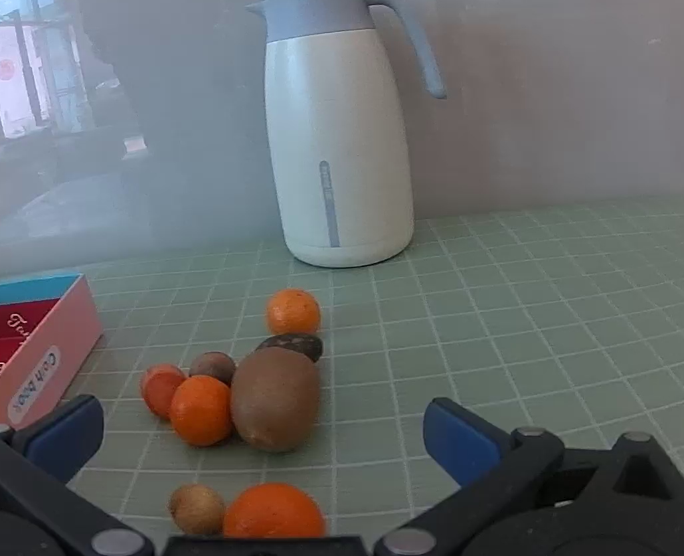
1. The white oval label at <38, 385> — depth, in metres? Just the number.
0.272
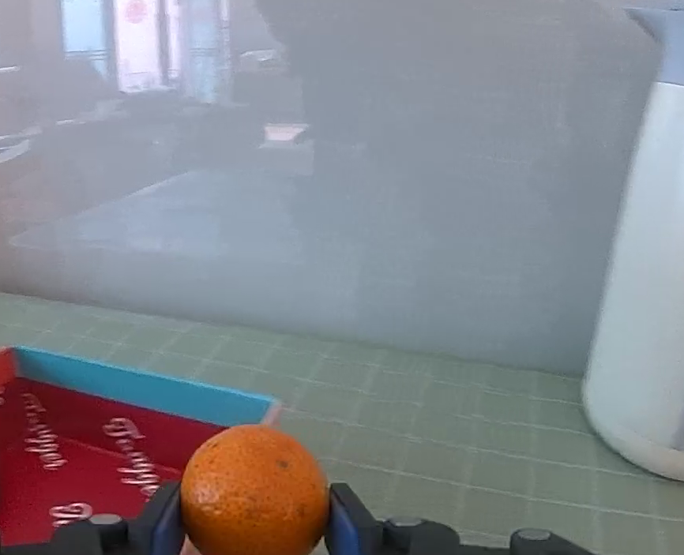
2. Point <276, 187> — depth, in metres? Just the number.
0.435
